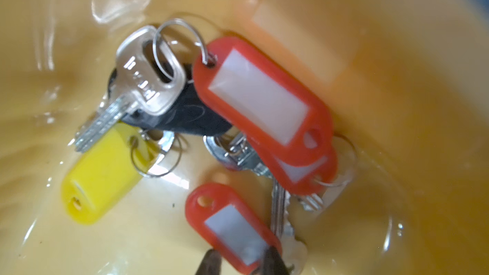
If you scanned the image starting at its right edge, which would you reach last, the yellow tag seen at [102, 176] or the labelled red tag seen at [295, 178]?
The yellow tag
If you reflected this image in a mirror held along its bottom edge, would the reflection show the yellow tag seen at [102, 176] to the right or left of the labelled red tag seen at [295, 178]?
Left
